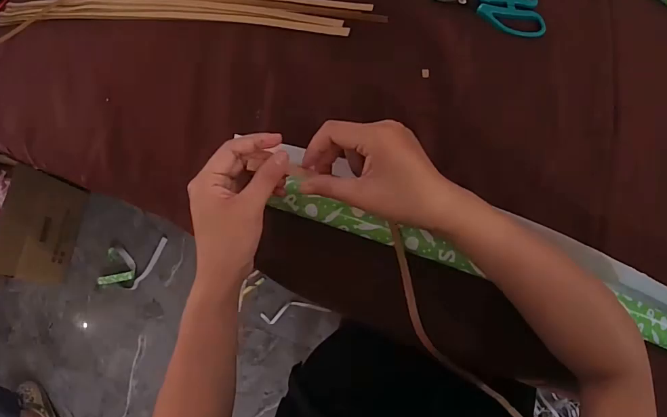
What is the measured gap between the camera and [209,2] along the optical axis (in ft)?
1.615

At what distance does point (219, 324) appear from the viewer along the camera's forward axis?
0.326m

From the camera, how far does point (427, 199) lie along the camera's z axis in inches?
11.66

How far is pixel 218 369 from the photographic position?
0.340 metres

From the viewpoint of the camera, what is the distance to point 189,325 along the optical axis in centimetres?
32.1

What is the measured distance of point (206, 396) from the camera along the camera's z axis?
1.104 feet

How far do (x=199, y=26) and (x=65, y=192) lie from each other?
1.008 meters

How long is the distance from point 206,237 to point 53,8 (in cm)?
58.3

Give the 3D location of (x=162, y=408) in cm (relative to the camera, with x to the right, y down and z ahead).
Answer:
(-15.3, 19.0, 33.7)

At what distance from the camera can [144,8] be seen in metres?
0.508

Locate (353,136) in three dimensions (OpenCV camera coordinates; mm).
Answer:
(16, -52, 306)

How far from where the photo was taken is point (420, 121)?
406 mm

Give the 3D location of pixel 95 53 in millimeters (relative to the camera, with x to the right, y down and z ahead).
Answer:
(-330, -234, 503)

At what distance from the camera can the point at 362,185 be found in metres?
0.307
